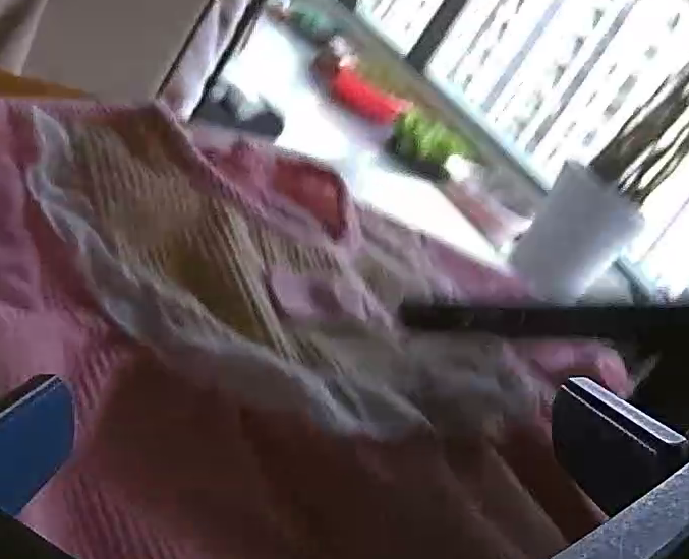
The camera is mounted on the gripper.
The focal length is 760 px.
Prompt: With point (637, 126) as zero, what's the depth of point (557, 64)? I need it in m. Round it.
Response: Compared with point (637, 126), point (557, 64) is farther from the lens by 0.6 meters.

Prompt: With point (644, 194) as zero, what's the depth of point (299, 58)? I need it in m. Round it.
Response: Compared with point (644, 194), point (299, 58) is farther from the lens by 1.1 meters.

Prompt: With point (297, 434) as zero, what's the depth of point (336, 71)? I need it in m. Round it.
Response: Compared with point (297, 434), point (336, 71) is farther from the lens by 2.7 meters.

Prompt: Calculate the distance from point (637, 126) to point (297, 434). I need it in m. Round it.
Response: The vector from point (637, 126) to point (297, 434) has a length of 2.1 meters.

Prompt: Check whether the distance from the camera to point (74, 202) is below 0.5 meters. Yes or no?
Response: yes

